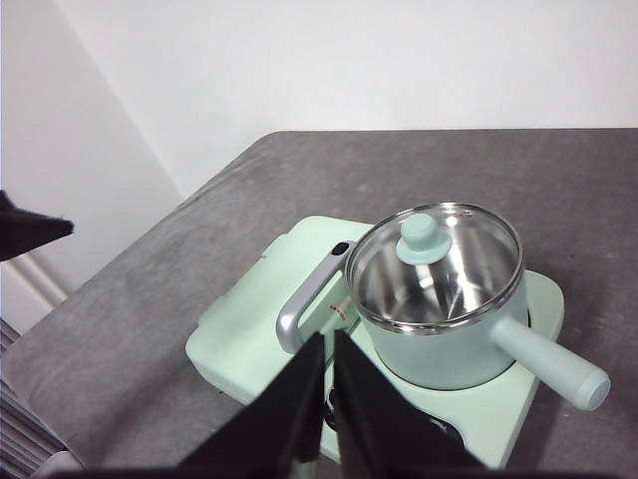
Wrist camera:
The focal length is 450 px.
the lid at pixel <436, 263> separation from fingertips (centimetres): 30.2
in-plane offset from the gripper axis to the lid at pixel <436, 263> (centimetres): 9.9 right / 9.7 down
